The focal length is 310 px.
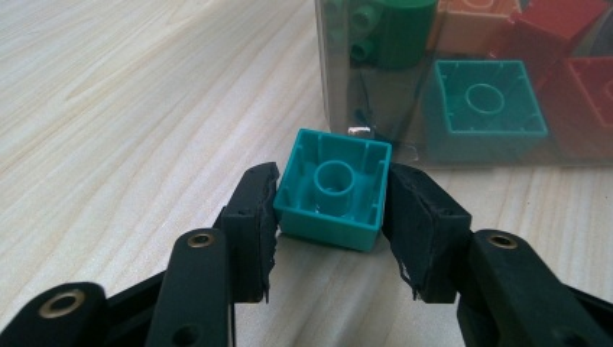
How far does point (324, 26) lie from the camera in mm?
87

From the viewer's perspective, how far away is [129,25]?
19.4 centimetres

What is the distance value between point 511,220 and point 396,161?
0.149 ft

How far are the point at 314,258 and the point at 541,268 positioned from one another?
6.6cm

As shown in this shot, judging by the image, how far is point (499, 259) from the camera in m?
0.061

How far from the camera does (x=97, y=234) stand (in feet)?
0.385

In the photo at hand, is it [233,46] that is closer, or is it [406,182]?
[406,182]

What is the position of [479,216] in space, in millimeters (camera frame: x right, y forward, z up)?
(63, 114, -15)

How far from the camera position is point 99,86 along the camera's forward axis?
164 millimetres

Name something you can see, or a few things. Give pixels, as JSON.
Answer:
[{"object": "clear plastic bin", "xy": [376, 109]}, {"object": "teal brick", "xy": [333, 191]}]

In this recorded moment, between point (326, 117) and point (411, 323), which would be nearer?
point (411, 323)

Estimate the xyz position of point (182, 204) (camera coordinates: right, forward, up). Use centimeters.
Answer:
(-4.8, 12.2, -1.2)

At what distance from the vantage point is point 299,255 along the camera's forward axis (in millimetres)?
109

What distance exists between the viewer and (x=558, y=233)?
109 mm

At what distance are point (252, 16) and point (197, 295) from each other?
18.0cm

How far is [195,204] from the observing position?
0.122 m

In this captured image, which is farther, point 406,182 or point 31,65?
point 31,65

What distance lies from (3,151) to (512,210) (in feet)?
0.712
